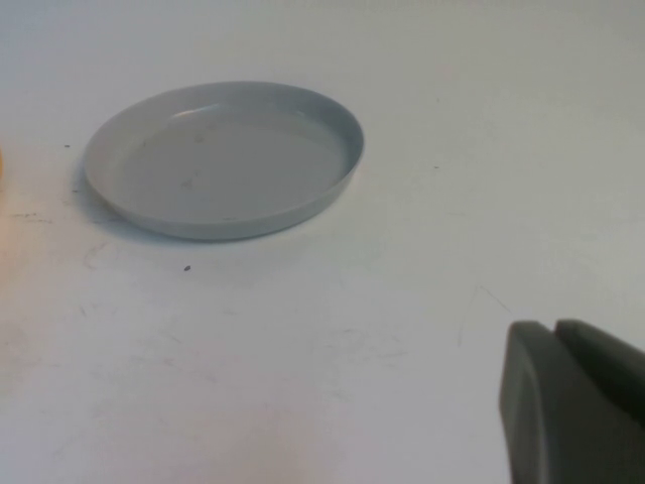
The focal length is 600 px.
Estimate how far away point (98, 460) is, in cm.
25.0
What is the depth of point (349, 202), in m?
0.39
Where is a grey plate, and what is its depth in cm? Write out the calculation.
Pixel: (223, 155)
Edges: (82, 173), (363, 149)
Apparent span = √((363 - 82)² + (173 - 149)²) = 282 px
Physical span ≈ 18.3 cm
Distance from the camera = focal length × physical span / apparent span = 600 × 18.3 / 282 = 38.9 cm
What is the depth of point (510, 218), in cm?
37.6
